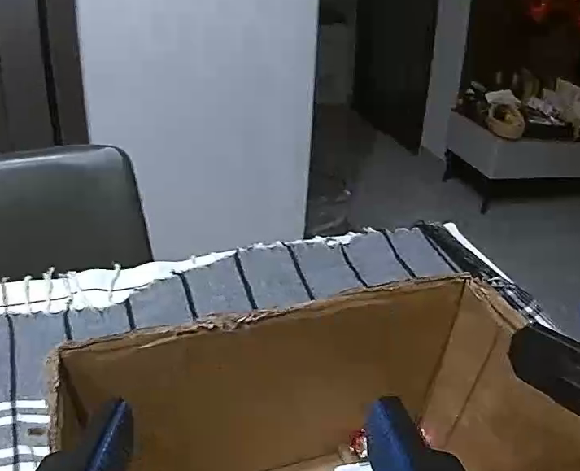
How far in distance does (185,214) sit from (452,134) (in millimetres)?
1606

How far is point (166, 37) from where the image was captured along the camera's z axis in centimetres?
113.0

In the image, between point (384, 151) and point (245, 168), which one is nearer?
point (245, 168)

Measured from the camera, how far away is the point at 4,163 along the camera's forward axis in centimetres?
51.9

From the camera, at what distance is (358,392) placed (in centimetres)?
30.1

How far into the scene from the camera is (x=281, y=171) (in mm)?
1434

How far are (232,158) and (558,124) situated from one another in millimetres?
1771

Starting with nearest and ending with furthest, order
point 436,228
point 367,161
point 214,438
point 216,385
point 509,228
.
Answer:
1. point 216,385
2. point 214,438
3. point 436,228
4. point 509,228
5. point 367,161

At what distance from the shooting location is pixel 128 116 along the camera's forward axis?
120.3 cm

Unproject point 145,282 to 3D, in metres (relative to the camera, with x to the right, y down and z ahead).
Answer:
(-0.151, 0.048, 0.506)

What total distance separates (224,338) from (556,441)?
0.183 m

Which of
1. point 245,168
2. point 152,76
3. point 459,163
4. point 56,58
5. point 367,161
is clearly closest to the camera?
point 56,58

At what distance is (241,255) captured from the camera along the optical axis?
22.11 inches

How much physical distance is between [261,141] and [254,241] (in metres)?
0.326

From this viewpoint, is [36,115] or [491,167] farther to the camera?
[491,167]

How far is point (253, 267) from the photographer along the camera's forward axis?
0.542 m

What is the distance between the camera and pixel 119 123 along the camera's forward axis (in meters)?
1.203

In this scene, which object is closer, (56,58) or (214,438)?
(214,438)

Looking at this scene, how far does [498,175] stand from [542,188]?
0.663 meters

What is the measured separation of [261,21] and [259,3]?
0.157 ft

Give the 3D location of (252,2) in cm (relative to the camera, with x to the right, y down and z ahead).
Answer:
(-8.3, -58.2, 115.1)

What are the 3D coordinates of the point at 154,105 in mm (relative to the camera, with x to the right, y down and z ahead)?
(-337, -335, 1209)

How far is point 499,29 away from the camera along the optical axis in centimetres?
222.9
